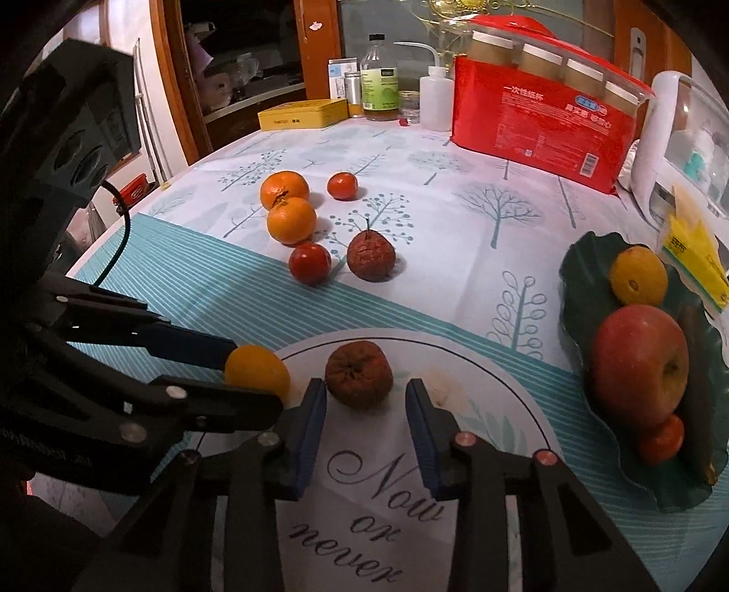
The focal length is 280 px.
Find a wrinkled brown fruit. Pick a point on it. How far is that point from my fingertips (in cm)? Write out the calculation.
Where the fingertips would meet: pixel (367, 390), depth ≈ 12.9 cm
Wrinkled brown fruit: pixel (358, 375), depth ≈ 11.8 cm
Forward = object depth − fingertip depth = 11.8 − 12.9 = -1.1 cm
Right of the fingertips ≈ -0.4 cm
Down from the fingertips ≈ -1.0 cm
Distance = √(forward² + right² + down²) = √((-1.1)² + (-0.4)² + (-1.0)²) = 1.5 cm
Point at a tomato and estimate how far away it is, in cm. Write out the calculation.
Position in the image: (310, 262)
Opposite edges: (291, 255), (329, 272)
Apparent size = √((329 − 291)² + (272 − 255)²) = 42 px
True size ≈ 2.8 cm
Depth = focal length × true size ÷ apparent size = 280 × 2.8 ÷ 42 = 18.7 cm
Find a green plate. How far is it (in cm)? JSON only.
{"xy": [593, 294], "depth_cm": 15.4}
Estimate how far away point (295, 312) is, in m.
0.17
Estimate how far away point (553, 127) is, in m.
0.25
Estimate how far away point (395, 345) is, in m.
0.16
